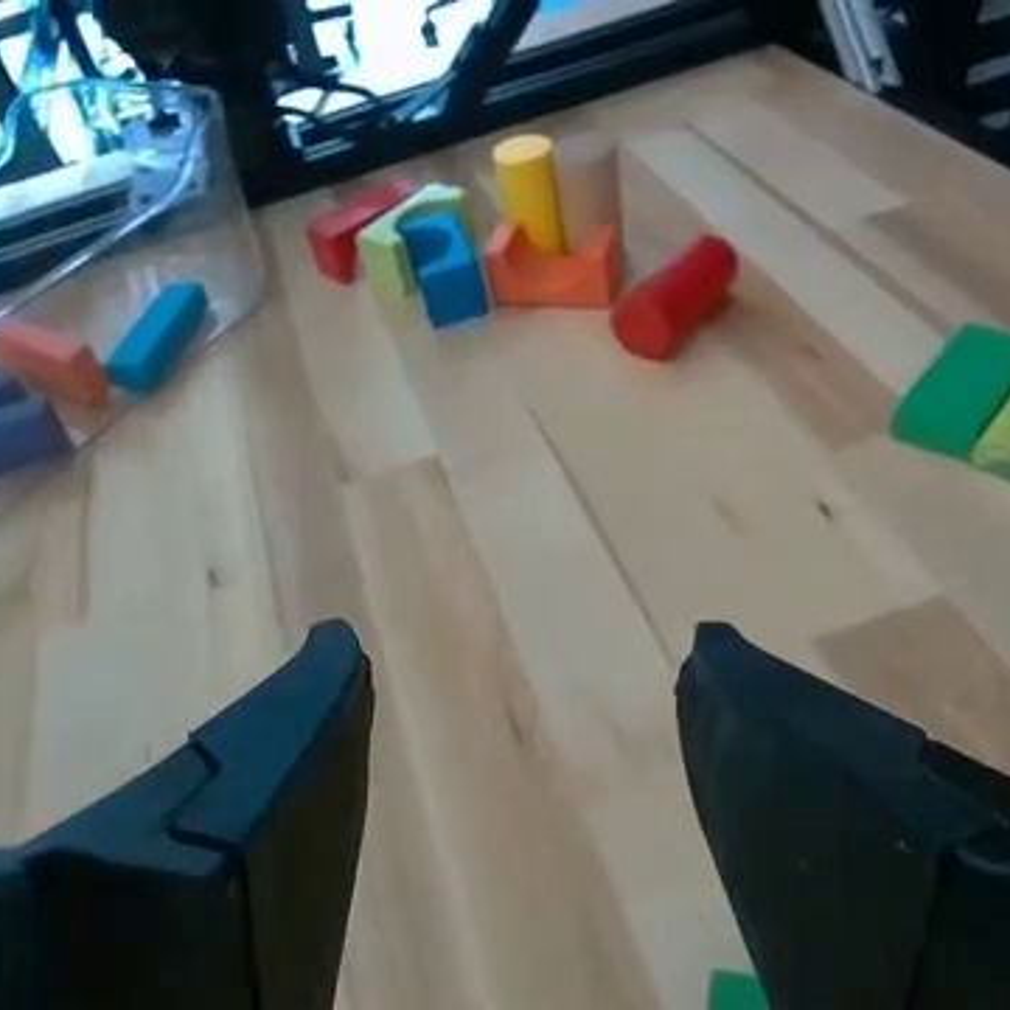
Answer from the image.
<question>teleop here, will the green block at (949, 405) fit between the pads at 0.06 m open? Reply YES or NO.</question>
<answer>YES</answer>
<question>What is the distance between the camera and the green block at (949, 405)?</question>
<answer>approx. 33 cm</answer>
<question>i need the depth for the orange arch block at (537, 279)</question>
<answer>approx. 44 cm</answer>
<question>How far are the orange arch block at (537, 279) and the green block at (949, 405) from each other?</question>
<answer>approx. 19 cm</answer>
